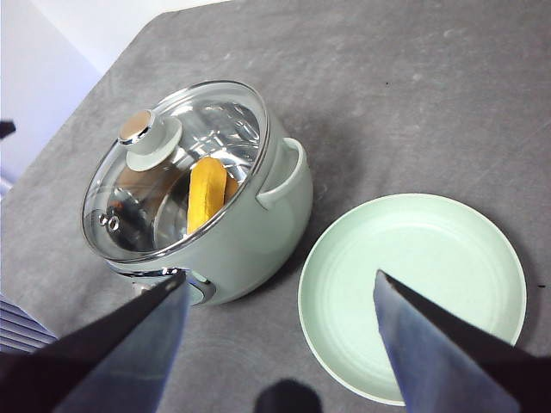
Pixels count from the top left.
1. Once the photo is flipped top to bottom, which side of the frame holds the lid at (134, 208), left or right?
Left
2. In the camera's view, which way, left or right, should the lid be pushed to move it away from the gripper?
Left
